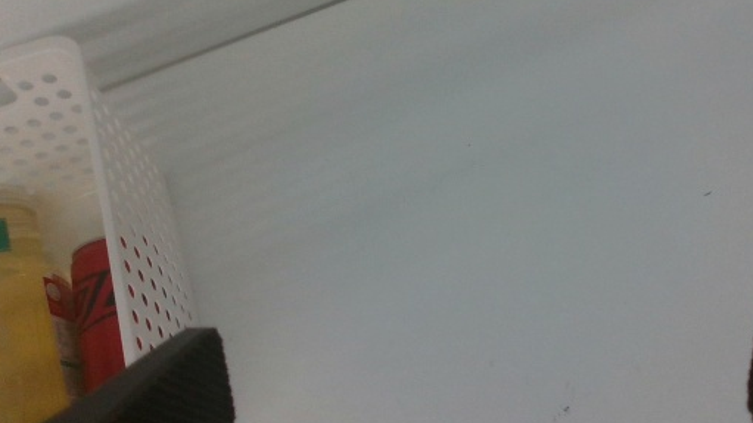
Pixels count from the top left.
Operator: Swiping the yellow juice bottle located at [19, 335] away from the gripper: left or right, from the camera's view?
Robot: Left
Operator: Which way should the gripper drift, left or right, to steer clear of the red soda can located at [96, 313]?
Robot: Right
